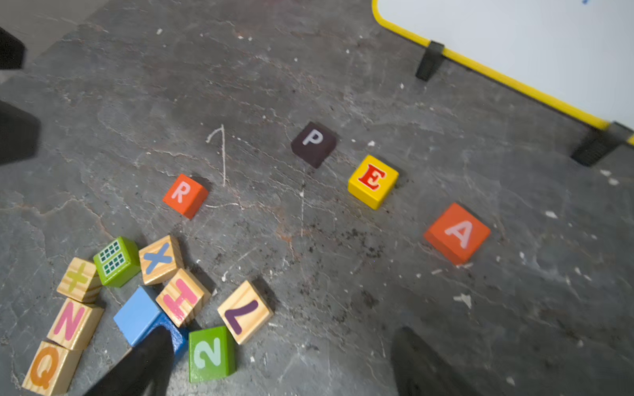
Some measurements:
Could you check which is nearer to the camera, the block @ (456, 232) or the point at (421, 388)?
The point at (421, 388)
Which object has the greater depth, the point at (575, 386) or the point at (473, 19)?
The point at (473, 19)
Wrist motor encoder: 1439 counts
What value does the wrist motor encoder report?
The wrist motor encoder reports 1439 counts.
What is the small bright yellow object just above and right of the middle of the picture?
A toy block with a red letter E
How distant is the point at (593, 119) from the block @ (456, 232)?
Around 131mm
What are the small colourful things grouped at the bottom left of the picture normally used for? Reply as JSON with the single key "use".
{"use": "playing and learning letters and numbers"}
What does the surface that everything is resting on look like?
It is a dark grey surface with scratches, cracks and pale specks.
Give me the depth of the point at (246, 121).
Around 272mm
